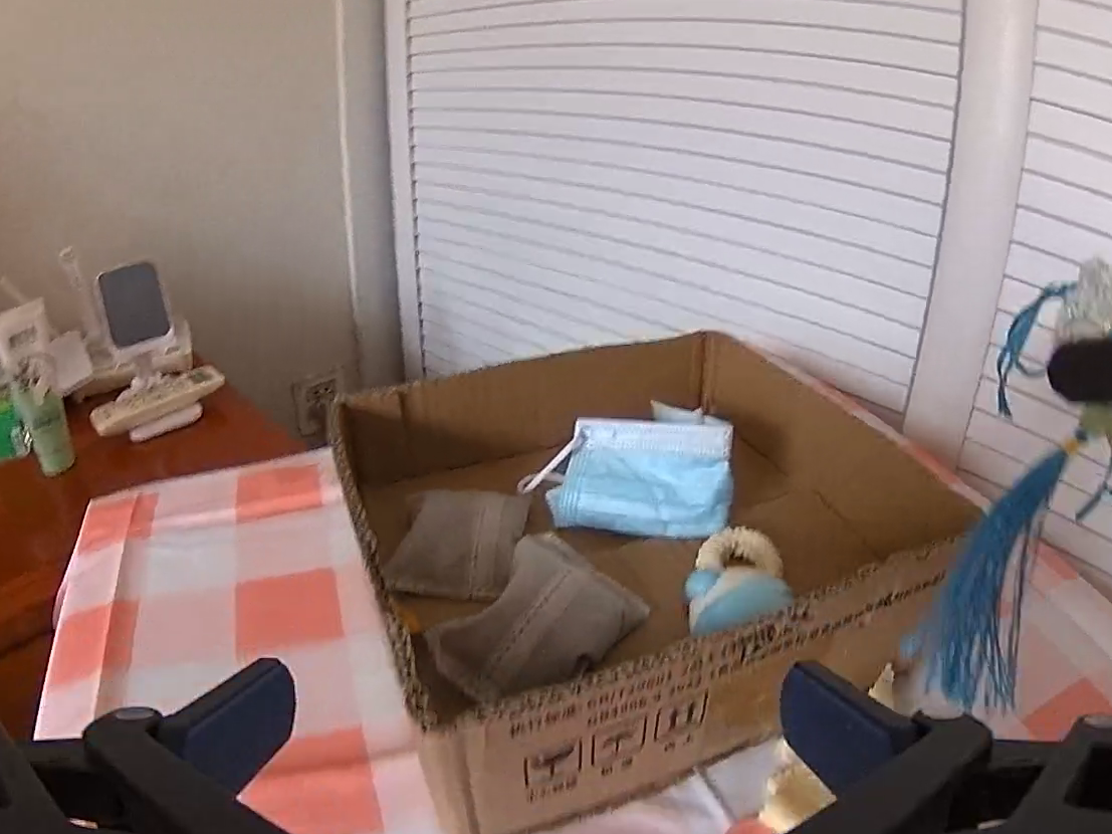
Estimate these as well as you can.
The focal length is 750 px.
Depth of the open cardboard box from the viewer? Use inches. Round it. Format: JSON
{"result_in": 9}

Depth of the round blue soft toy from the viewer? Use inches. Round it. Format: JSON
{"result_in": 11}

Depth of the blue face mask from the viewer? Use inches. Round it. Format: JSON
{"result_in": 15}

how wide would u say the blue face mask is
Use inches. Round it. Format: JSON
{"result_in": 2}

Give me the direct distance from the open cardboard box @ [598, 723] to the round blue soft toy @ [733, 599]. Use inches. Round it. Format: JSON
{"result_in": 3}

